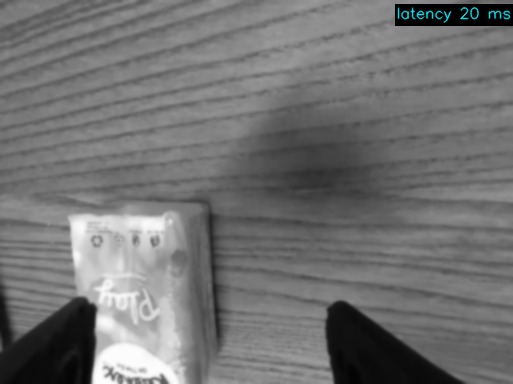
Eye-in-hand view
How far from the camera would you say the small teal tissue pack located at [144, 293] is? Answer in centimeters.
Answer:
11.8
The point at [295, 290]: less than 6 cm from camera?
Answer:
No.
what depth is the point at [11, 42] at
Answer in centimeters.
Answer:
14.7
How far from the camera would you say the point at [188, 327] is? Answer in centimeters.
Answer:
12.4
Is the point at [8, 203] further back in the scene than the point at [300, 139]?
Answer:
Yes.
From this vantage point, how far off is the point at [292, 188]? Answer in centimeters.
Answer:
13.8
